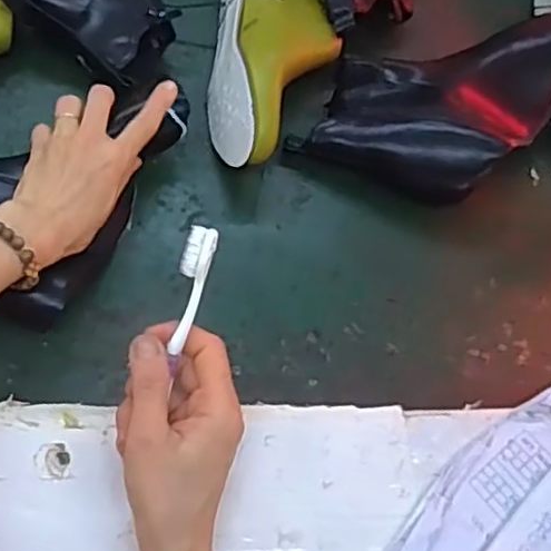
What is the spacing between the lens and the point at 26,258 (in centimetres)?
43.2

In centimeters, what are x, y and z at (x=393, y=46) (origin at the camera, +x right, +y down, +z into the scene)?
(11.6, -23.6, 73.9)

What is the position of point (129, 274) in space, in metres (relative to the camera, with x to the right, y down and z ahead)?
(-0.117, -0.002, 0.555)

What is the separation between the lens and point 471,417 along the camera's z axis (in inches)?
20.96

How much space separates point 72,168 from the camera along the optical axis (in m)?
0.488

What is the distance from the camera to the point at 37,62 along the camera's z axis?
63.4cm

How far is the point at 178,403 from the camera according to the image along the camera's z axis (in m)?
0.450

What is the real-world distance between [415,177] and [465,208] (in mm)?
56

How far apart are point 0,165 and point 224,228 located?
192 mm

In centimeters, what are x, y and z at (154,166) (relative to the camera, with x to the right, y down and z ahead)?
(-10.7, -9.5, 60.3)

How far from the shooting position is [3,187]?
1.673 feet

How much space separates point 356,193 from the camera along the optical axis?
63.4cm

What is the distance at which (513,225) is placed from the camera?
652mm

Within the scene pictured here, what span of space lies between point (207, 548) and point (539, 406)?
0.260 meters

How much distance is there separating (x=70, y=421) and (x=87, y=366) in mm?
55

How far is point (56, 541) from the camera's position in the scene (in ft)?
1.435

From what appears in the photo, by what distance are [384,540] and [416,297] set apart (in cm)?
19.4

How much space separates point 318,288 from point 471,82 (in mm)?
237
